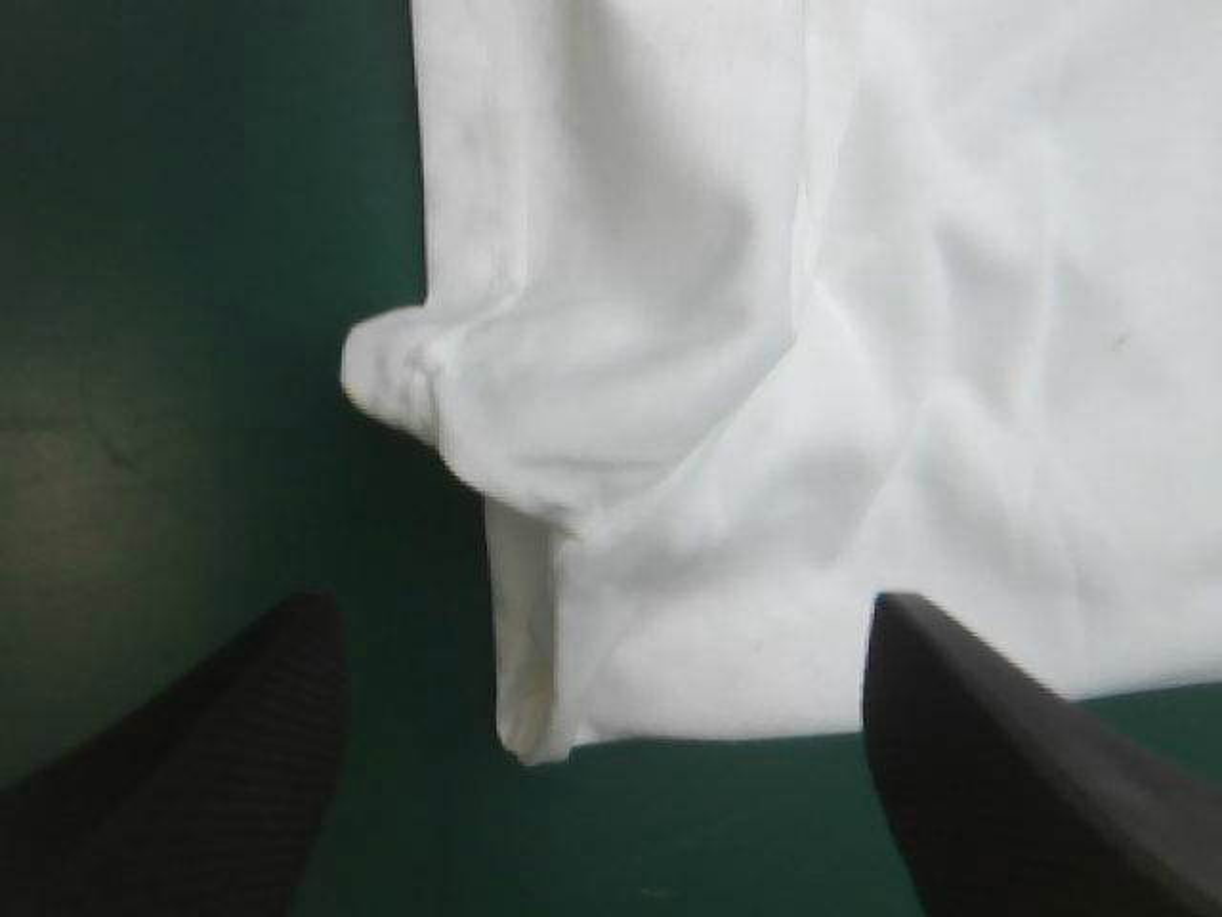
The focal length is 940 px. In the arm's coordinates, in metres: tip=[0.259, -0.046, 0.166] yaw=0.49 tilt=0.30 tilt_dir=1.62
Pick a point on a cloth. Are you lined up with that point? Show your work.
Cloth: pixel (821, 310)
Going straight down, the gripper lands at: (575, 565)
Gap right in the picture ≈ 0.056 m
Gap up in the picture ≈ 0.045 m
Picture right, in the arm's axes = (cos(yaw), sin(yaw)) = (cos(0.49), sin(0.49)) = (0.882, 0.471)
Picture up, in the arm's axes = (-sin(yaw), cos(yaw)) = (-0.471, 0.882)
Move = gap right · picture right + gap up · picture up = 0.056 · (0.882, 0.471) + 0.045 · (-0.471, 0.882) = (0.028, 0.066) m
Goal = tip + move = (0.259, -0.046) + (0.028, 0.066) = (0.287, 0.020) m
Length of the move = √(0.028² + 0.066²) = 0.072 m
Lined up (within 0.02 m)? 0.072 ≥ 0.02, so no
